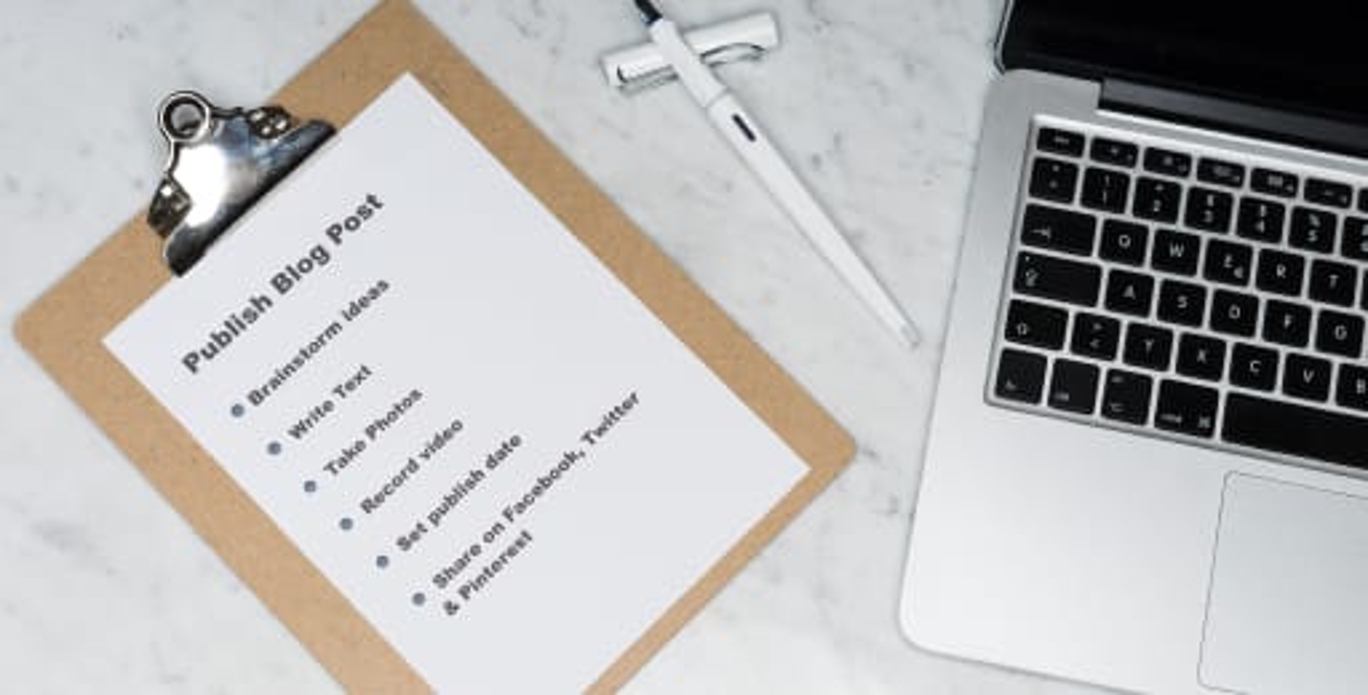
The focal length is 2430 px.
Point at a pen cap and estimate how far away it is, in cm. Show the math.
Position in the image: (704, 44)
Opposite edges: (605, 73), (778, 28)
Span in the image = √((778 - 605)² + (73 - 28)²) = 179 px
True span ≈ 6.4 cm
Distance from the camera = focal length × true span / span in the image = 2430 × 6.4 / 179 = 86.9 cm
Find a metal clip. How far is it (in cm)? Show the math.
Position in the image: (220, 169)
Opposite edges: (158, 233), (279, 108)
Span in the image = √((279 - 158)² + (233 - 108)²) = 174 px
True span ≈ 6.1 cm
Distance from the camera = focal length × true span / span in the image = 2430 × 6.1 / 174 = 85.2 cm
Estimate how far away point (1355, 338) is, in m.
0.844
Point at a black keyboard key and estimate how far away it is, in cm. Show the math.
Position in the image: (1056, 279)
Opposite edges: (1016, 268), (1099, 290)
Span in the image = √((1099 - 1016)² + (290 - 268)²) = 86 px
True span ≈ 3.0 cm
Distance from the camera = focal length × true span / span in the image = 2430 × 3.0 / 86 = 84.8 cm
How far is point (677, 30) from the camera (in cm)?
86.8
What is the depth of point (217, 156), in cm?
85.7
